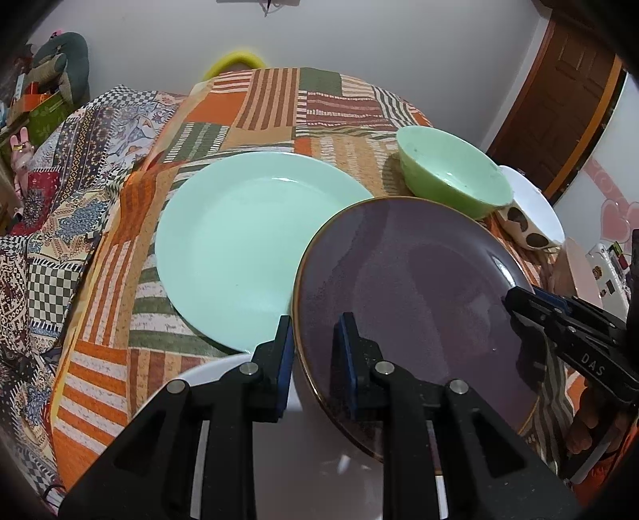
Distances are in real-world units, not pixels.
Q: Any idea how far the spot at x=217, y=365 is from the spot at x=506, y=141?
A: 2405 mm
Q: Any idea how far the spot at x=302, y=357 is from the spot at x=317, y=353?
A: 8 mm
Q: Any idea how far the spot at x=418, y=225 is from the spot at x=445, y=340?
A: 85 mm
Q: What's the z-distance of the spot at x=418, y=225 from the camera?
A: 171 mm
